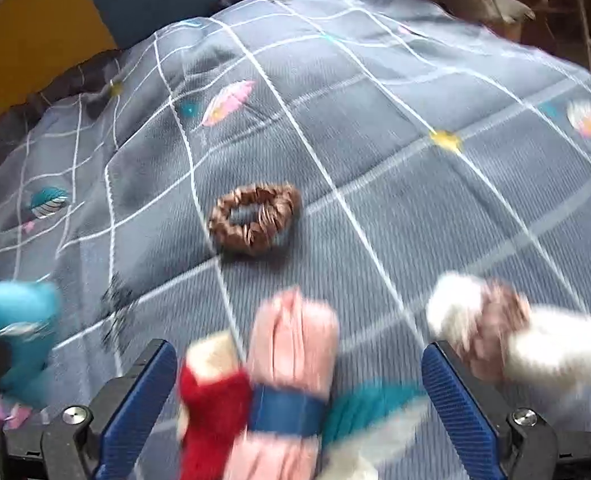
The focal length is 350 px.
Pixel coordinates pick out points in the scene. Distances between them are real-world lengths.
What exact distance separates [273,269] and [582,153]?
0.927ft

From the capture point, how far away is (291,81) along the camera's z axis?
1.061 feet

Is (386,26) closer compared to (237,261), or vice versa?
(237,261)

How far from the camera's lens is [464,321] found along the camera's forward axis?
0.163 metres

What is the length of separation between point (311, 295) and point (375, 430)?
0.097 meters

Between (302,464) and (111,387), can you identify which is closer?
(111,387)

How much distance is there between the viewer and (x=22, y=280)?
1.149 ft

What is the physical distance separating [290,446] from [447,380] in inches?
3.51

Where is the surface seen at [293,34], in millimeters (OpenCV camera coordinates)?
(-3, -249, 372)

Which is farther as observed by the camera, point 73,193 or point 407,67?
point 73,193

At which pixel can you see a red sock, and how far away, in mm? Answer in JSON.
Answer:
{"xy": [210, 429], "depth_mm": 172}

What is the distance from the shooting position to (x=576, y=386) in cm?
12.3

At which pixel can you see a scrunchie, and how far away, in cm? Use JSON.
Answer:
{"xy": [518, 338], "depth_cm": 14.5}

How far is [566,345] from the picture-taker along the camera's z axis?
5.12 inches

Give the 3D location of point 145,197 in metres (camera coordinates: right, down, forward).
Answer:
(-0.154, -0.044, 0.335)

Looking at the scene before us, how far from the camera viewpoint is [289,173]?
28.5 centimetres

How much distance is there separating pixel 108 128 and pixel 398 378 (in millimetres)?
498

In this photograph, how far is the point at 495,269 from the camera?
0.201 metres

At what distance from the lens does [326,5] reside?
0.463m

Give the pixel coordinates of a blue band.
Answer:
(287, 409)
